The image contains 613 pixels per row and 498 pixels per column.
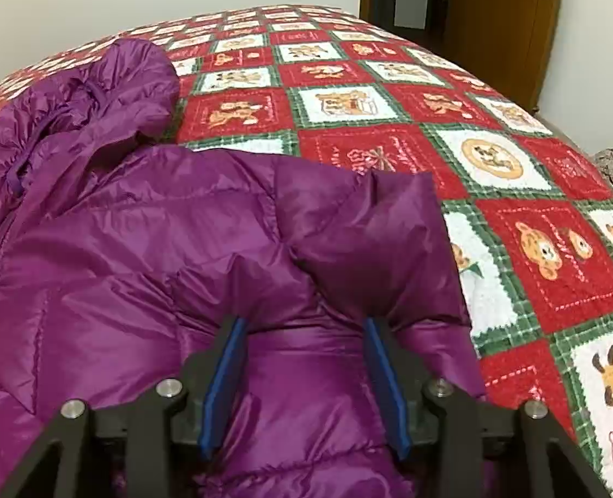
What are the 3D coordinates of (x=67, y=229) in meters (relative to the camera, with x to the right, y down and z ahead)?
(-0.118, -0.009, 0.134)

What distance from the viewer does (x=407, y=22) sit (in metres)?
3.07

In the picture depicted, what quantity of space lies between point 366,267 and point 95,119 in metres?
0.25

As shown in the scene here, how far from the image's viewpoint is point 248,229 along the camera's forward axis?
136 millimetres

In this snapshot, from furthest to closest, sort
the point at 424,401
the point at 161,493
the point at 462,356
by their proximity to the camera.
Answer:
the point at 462,356 → the point at 424,401 → the point at 161,493

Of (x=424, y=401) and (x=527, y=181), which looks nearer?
(x=424, y=401)

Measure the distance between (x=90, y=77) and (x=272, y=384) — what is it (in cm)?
35.3

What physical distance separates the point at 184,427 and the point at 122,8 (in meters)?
2.05

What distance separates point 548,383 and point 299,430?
102mm

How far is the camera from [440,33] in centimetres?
293.6

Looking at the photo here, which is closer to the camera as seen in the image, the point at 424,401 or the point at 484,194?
the point at 424,401

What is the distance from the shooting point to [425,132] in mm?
233

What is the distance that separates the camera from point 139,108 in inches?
7.81

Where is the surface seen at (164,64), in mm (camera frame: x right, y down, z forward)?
(-131, -170, 254)

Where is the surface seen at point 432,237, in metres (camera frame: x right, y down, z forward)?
(0.043, -0.004, 0.108)

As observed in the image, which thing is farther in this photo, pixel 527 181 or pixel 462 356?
pixel 527 181

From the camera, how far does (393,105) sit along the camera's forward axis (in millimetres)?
265

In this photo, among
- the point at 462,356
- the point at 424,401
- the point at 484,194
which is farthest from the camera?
the point at 484,194

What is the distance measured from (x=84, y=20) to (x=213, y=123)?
189.9cm

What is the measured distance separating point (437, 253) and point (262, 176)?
9.4 cm

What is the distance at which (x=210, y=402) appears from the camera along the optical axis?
0.07 metres

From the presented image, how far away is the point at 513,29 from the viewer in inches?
54.12

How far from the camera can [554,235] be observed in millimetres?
161
